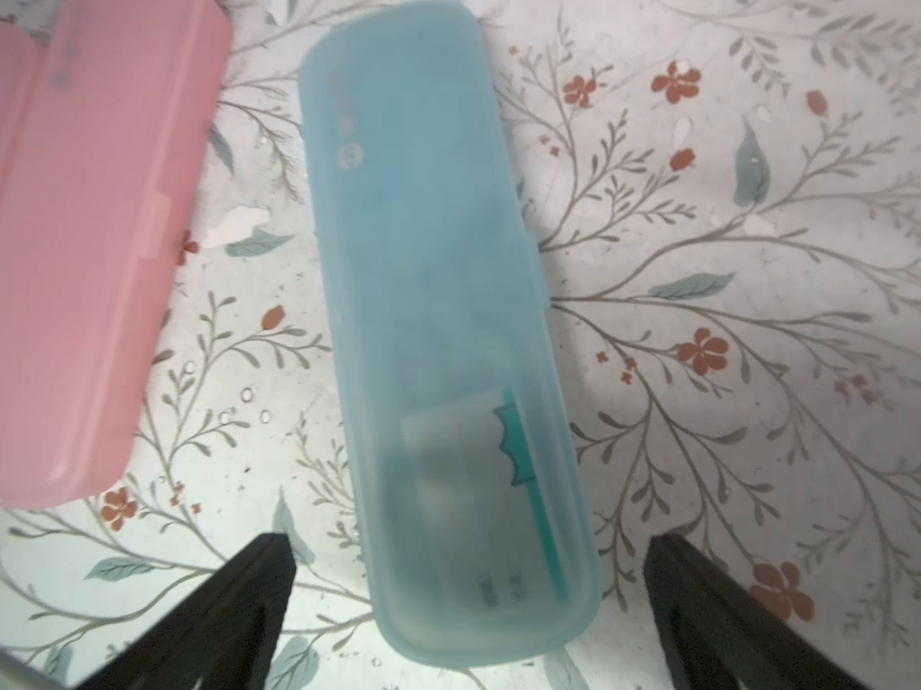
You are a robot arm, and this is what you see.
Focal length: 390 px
[request] Quick one: is the frosted pink pencil case at pixel (68, 137) right or left of the gripper in the frame? Return JSON.
[reply] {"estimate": "left"}
[request] Can you tell me whether the teal case at pixel (406, 65) is within 0.3 meters of the gripper's fingertips in a straight line? Return JSON.
[reply] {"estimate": true}
[request] i'm wondering: would 0.26 meters forward leave the fingertips short of the frosted pink pencil case at pixel (68, 137)? Return JSON.
[reply] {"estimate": false}
